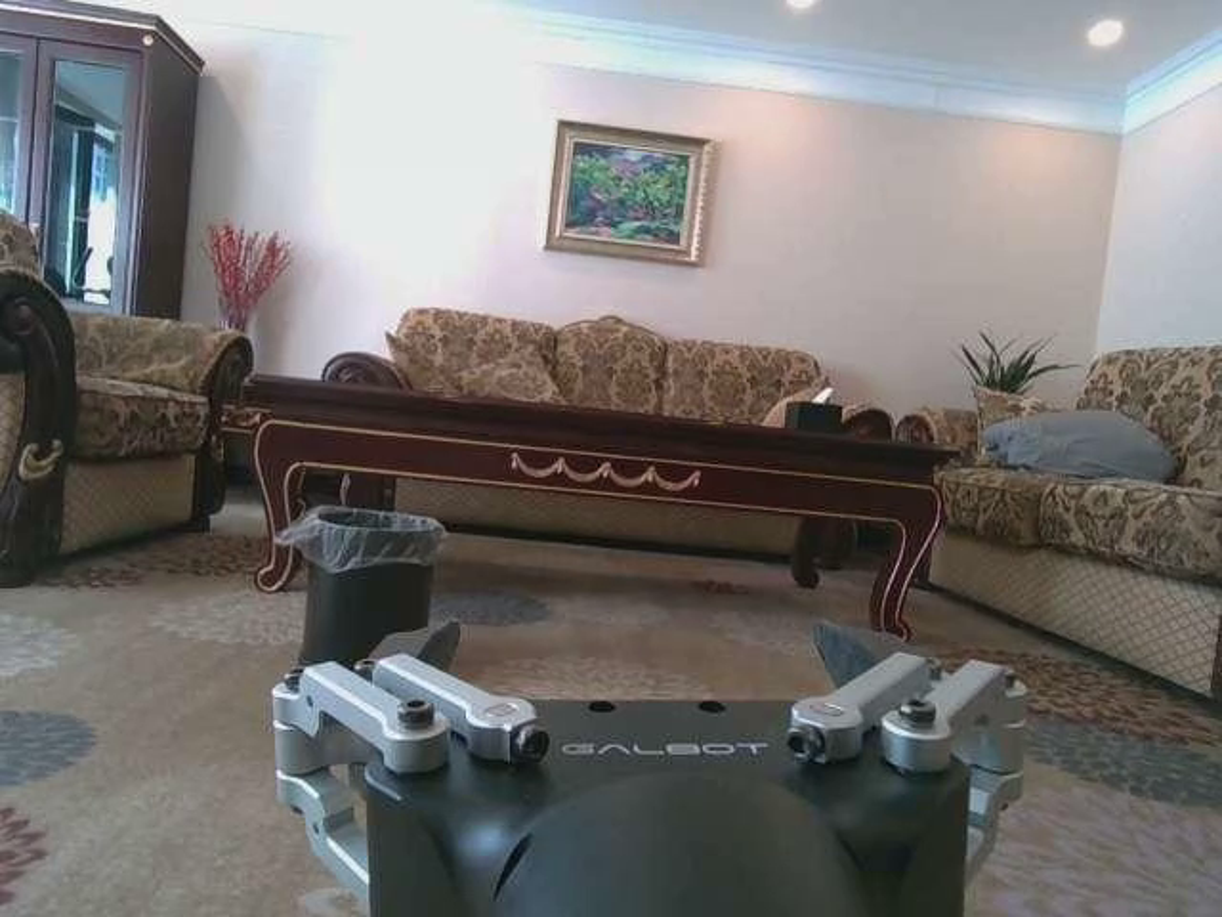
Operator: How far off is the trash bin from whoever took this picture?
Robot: 123 cm
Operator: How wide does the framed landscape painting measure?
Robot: 79 cm
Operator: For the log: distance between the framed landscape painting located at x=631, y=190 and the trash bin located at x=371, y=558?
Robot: 304 cm
